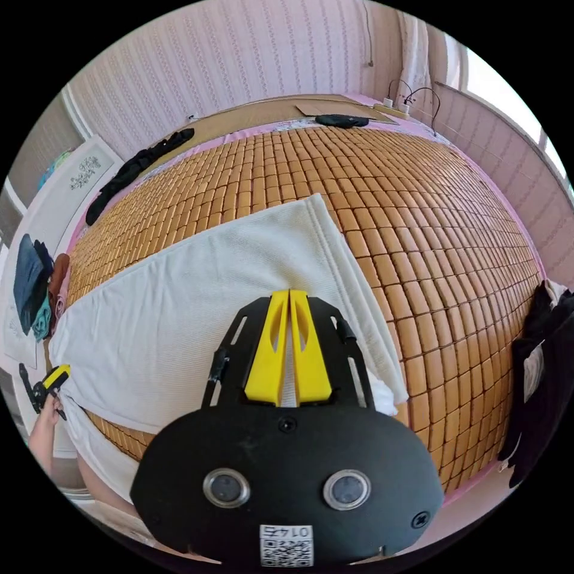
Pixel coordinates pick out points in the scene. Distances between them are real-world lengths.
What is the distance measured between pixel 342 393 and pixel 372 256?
0.519ft

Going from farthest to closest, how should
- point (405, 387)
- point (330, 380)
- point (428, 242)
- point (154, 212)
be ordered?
point (154, 212)
point (428, 242)
point (405, 387)
point (330, 380)

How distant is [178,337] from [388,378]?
216mm

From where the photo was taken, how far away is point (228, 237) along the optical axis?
0.20 metres

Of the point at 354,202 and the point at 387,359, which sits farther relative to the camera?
the point at 354,202

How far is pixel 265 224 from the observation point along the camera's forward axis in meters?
0.19

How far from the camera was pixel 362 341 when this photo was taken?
133mm

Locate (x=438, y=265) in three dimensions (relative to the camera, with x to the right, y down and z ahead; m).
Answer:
(0.183, -0.028, 0.154)

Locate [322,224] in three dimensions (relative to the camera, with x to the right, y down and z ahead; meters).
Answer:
(0.040, -0.071, 0.183)

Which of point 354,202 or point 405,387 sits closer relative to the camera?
point 405,387

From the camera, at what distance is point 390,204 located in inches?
7.77

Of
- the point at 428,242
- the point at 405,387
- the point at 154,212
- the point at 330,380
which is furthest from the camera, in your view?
the point at 154,212

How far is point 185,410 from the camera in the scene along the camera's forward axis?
0.13 m

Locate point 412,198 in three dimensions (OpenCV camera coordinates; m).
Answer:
(0.194, -0.139, 0.198)

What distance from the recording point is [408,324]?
13.6 centimetres

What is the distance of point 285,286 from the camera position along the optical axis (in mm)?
164

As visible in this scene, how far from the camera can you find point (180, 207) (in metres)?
0.27

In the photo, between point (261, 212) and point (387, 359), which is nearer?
point (387, 359)

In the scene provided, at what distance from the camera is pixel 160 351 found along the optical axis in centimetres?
15.8

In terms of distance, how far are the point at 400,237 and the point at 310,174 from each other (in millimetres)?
174

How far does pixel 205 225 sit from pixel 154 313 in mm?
144

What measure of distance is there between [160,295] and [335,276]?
0.22m

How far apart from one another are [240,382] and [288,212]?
189 millimetres
